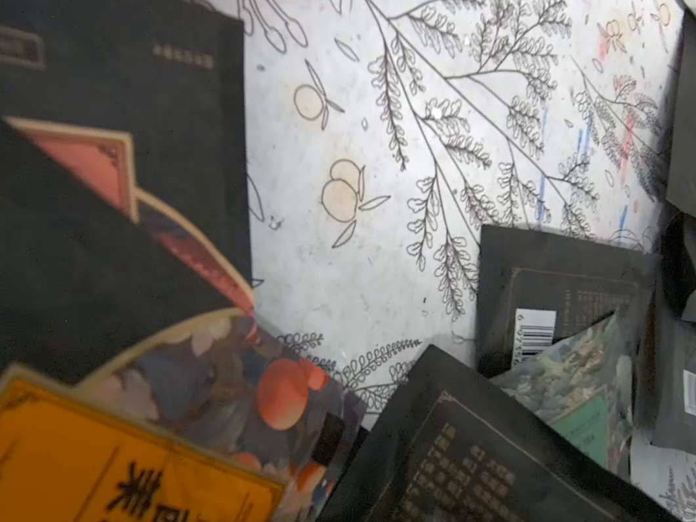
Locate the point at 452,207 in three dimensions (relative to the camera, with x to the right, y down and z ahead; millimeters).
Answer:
(29, -13, 121)

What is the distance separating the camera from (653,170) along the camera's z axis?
7.07 inches

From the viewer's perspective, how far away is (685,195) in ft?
0.56

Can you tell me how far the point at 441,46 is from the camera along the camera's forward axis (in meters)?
0.12

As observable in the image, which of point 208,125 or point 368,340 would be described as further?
point 368,340

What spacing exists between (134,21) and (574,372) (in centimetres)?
14.2

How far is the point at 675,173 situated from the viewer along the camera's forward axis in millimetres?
170

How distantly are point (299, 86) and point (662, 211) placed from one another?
6.60 inches

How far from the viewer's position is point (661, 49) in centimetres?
18.2

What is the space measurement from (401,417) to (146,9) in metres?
0.09

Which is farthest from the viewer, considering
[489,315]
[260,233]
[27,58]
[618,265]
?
[618,265]

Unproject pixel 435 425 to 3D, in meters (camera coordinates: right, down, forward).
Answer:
(0.022, 0.038, 0.106)

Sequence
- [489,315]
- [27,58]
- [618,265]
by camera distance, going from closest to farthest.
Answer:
[27,58] → [489,315] → [618,265]

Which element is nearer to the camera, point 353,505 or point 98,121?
point 98,121

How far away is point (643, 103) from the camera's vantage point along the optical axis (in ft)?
0.57

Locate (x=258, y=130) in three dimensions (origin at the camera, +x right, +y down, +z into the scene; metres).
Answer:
(-0.018, -0.025, 0.093)

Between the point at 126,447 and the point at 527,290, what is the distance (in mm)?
111

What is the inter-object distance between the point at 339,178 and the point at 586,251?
92 mm

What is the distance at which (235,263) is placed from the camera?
7.9cm

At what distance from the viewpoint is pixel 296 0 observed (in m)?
0.10

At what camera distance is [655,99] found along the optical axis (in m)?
0.18

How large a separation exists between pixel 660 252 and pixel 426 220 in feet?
0.42
